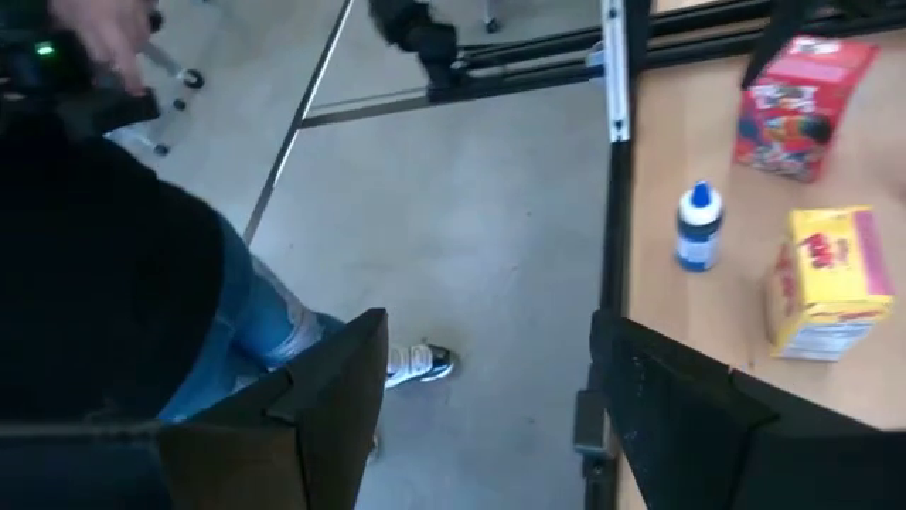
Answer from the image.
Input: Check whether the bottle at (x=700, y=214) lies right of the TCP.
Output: yes
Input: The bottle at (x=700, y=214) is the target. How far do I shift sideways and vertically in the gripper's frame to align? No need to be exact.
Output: right: 18 cm; down: 4 cm
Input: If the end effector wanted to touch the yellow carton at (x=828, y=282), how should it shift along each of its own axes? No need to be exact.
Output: right: 21 cm; down: 6 cm; forward: 15 cm
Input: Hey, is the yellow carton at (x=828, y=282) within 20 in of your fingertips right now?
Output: yes
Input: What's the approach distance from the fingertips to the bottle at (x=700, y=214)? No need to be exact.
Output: approximately 25 cm
